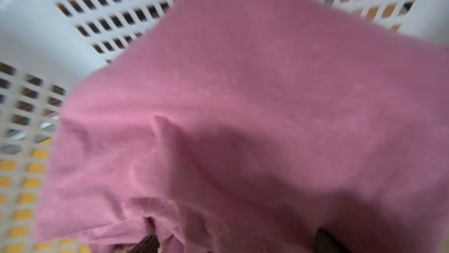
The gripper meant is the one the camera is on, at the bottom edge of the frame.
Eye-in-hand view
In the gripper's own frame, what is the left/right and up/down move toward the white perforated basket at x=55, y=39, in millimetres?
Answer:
Left by 137 millimetres, then up by 100 millimetres
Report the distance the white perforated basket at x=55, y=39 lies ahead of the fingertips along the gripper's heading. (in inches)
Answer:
3.4 inches
